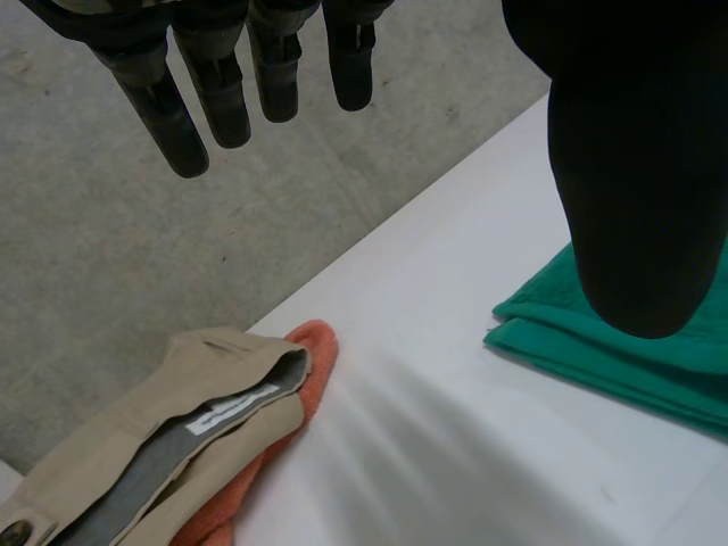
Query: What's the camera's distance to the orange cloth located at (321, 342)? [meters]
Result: 0.403
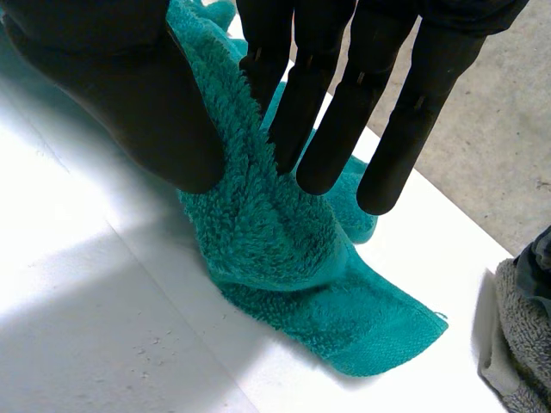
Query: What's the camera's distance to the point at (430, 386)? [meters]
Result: 0.195
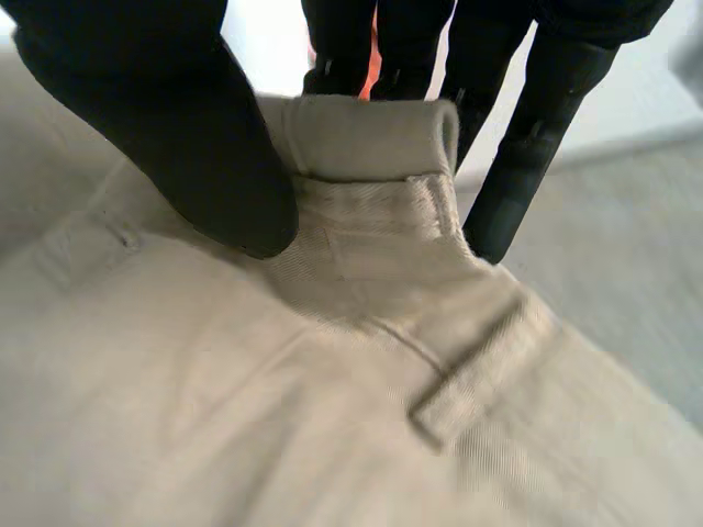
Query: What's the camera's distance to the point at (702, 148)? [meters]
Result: 0.729
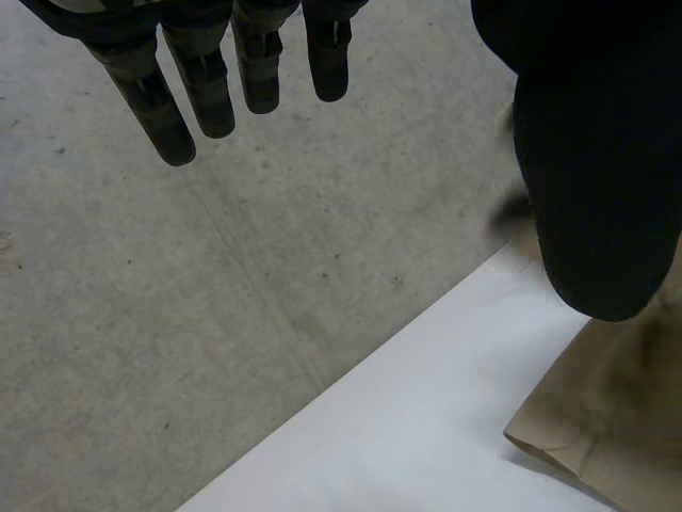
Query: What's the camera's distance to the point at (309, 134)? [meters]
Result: 0.708
